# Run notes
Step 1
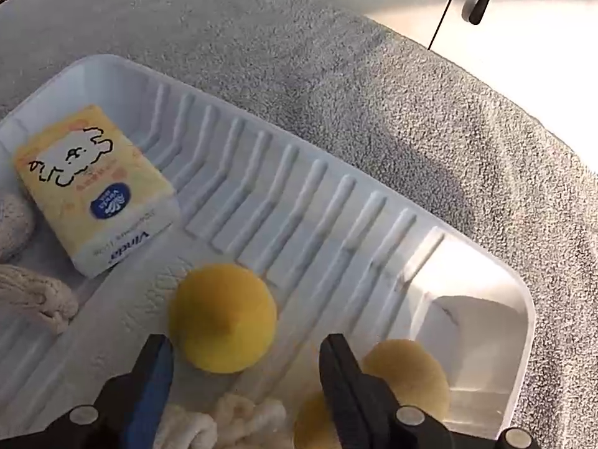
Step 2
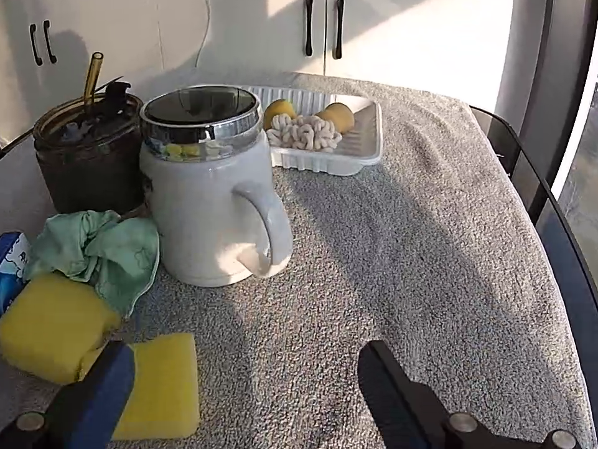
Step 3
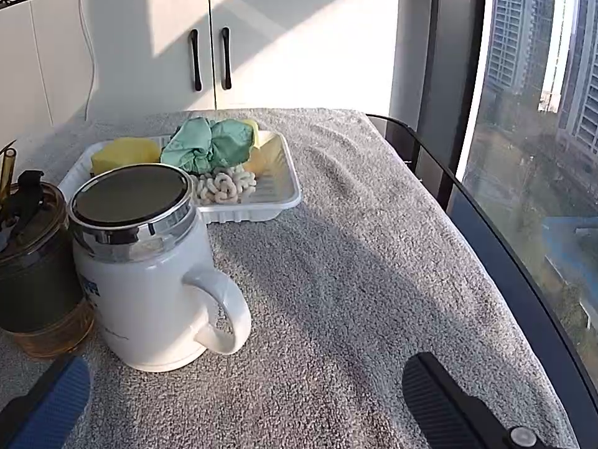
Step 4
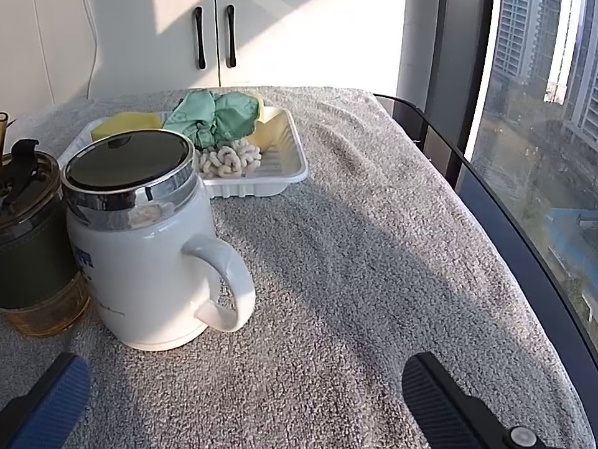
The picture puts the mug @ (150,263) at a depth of 19 centimeters.
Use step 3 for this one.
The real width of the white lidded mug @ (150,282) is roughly 8 centimeters.
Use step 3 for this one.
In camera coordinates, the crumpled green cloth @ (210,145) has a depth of 39 centimeters.
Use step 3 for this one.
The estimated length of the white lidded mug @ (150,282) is 14 centimeters.
